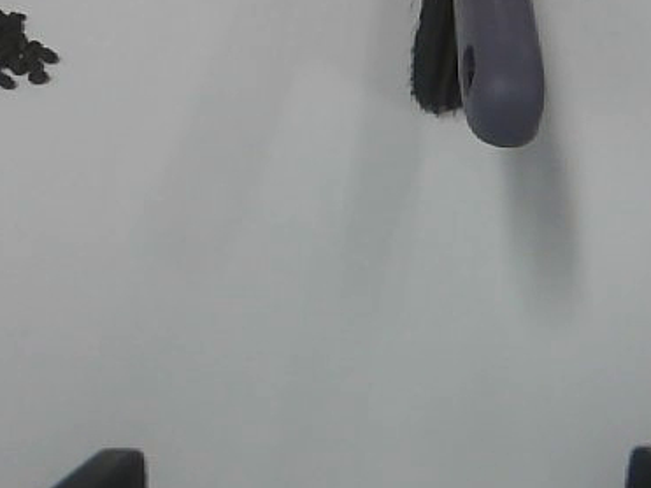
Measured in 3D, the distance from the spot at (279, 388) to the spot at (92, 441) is 80 mm.
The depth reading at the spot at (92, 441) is 372 mm.
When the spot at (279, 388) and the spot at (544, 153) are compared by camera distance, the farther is the spot at (544, 153).
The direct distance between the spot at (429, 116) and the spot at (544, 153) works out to 66 mm.
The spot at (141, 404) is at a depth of 381 mm.
